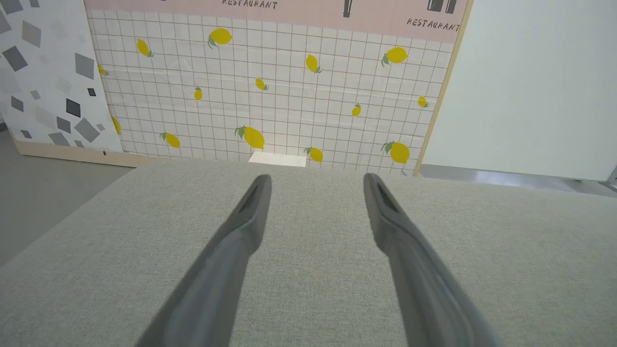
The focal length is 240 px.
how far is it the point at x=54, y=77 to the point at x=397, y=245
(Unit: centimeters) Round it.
135

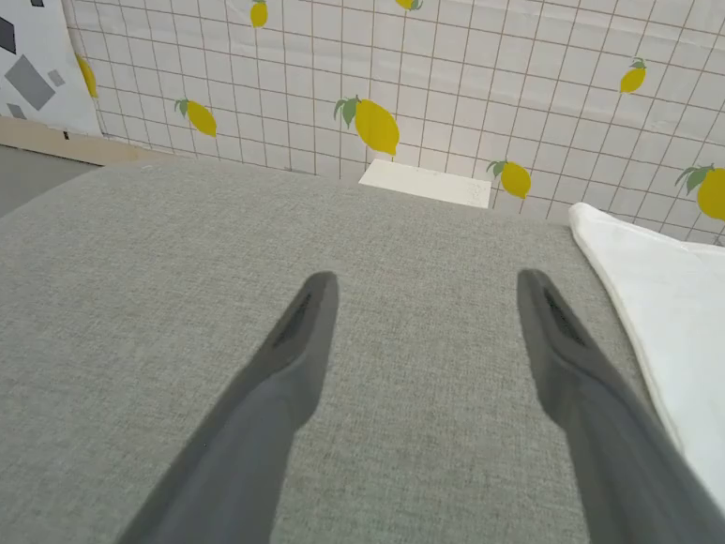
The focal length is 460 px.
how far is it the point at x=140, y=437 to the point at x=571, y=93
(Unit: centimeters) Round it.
74

